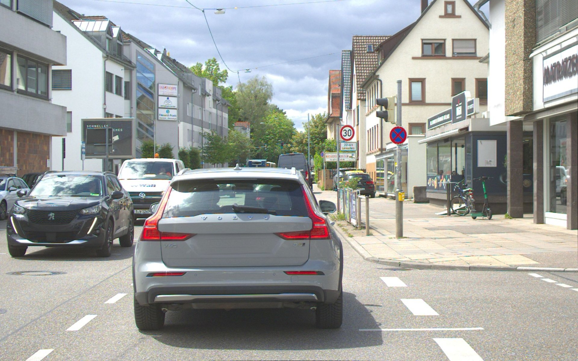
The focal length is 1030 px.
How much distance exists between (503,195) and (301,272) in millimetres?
26317

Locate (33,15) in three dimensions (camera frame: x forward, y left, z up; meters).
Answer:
(47.07, 11.58, 7.30)

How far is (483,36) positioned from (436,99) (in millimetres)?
4989

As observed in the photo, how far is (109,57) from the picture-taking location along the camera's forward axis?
261 ft

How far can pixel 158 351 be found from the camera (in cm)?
827

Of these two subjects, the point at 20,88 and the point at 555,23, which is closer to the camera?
the point at 555,23

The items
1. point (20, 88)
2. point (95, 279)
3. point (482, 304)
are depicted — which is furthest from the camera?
point (20, 88)

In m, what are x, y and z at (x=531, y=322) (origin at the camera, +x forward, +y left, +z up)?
(9.75, -2.31, -1.37)

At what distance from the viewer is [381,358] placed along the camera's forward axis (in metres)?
8.07

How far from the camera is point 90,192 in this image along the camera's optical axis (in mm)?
21021

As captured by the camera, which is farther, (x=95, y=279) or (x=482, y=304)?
(x=95, y=279)

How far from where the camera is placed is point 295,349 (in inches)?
330

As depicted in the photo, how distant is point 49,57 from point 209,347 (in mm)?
44041

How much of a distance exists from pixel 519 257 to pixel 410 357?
29.6 ft

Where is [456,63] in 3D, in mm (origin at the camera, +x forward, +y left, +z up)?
(66028, -10833, 7219)

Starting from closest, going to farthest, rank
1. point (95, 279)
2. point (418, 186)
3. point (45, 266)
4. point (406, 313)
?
point (406, 313), point (95, 279), point (45, 266), point (418, 186)

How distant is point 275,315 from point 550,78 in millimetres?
18290

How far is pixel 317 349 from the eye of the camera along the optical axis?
8.43m

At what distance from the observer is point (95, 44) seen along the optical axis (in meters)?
79.5

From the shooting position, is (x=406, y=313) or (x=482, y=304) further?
(x=482, y=304)

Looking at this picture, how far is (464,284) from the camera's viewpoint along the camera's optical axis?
532 inches

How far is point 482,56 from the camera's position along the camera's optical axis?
6597 centimetres

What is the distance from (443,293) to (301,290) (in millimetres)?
4677
